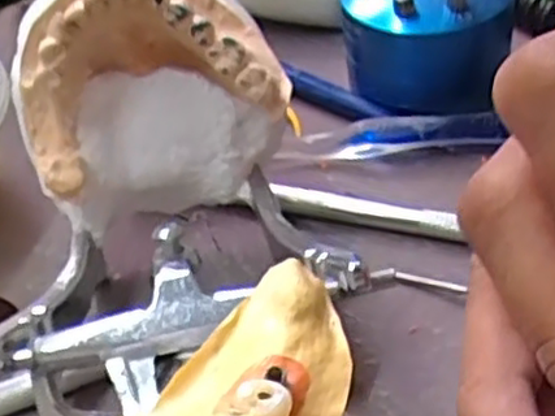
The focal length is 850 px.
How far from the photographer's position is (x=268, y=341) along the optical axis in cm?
15.2

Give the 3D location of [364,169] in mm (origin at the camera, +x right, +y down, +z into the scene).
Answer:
(29, -13, 280)

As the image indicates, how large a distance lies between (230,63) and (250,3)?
0.128m

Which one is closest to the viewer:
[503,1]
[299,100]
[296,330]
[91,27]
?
[296,330]

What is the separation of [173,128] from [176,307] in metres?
0.059

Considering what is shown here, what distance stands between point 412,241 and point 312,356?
0.107 m

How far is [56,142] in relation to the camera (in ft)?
0.768

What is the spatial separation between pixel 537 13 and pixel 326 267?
0.163 metres

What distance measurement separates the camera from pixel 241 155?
244mm

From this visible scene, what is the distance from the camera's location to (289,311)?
0.155 m

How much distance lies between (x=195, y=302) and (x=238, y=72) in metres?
0.061

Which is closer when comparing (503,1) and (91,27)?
(91,27)

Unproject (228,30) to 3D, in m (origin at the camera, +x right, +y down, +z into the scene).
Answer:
(-0.013, -0.049, 0.238)

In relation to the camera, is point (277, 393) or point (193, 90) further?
point (193, 90)

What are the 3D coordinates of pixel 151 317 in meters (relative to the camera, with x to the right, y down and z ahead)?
(-0.029, 0.026, 0.200)

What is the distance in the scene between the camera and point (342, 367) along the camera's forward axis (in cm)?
15.2

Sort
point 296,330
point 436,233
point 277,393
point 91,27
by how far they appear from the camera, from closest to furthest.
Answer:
point 277,393 → point 296,330 → point 91,27 → point 436,233

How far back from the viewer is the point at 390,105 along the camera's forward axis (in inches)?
11.47

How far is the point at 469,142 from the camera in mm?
275

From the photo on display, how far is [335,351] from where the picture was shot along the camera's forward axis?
0.505 feet

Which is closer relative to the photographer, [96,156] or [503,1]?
[96,156]

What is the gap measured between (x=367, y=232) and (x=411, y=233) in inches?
0.54

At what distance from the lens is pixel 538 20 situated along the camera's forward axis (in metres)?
0.314
